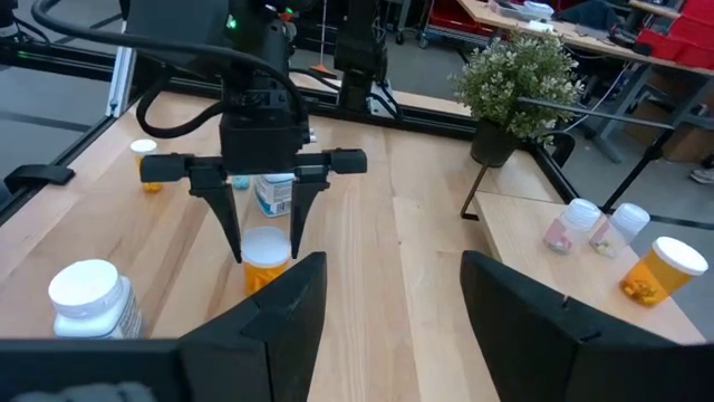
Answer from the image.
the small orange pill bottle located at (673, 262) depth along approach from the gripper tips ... 20.6 centimeters
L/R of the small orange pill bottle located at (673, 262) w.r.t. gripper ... right
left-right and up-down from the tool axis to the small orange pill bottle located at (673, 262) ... 29.3 centimeters to the right, 12.0 centimeters down
